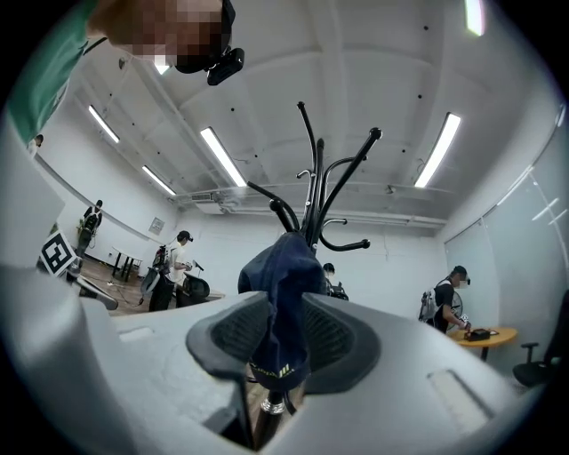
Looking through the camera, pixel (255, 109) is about 193.8 centimetres away.
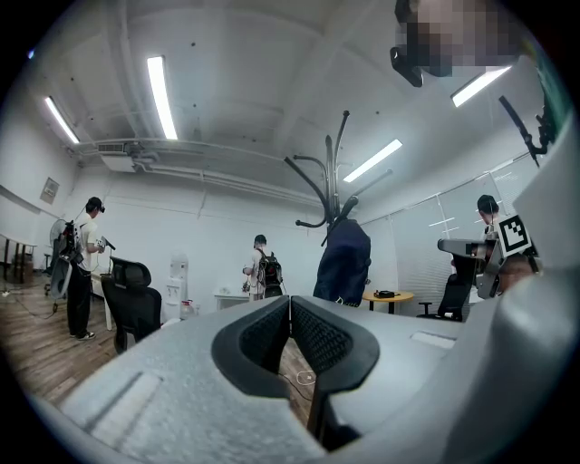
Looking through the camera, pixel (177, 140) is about 152.4 centimetres away.
